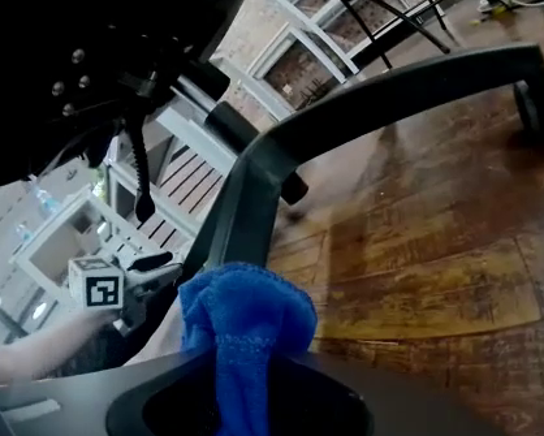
Which is the more faraway one, point 387,264 or the blue cloth seen at 242,327? Answer: Point 387,264
Can you tell if point 246,368 is more than 0.044 metres away from the camera? Write 1 for yes and 0 for no. Answer: 1
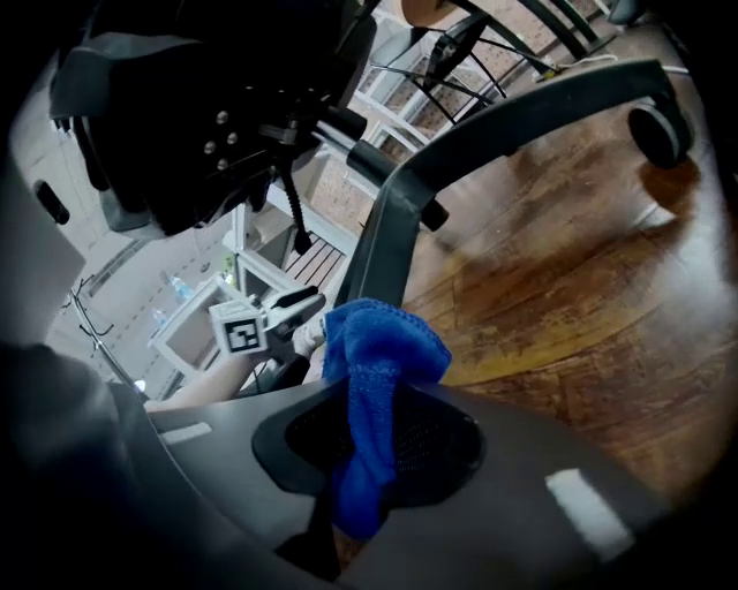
Which is the more faraway one, the bunched blue cloth seen at 375,370 or point 413,272? Answer: Point 413,272
Can you tell if point 481,353 is more than 0.1 metres away from the camera? Write 1 for yes and 0 for no. Answer: 1
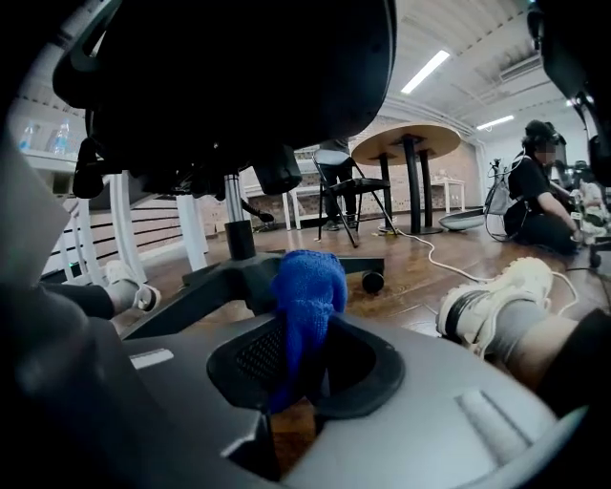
Which is the more faraway one, point 232,333 or the black chair leg seen at 196,287? Answer: The black chair leg seen at 196,287
Can you tell if point 242,208 is more than 0.6 metres away from the camera? Write 1 for yes and 0 for no. Answer: 0
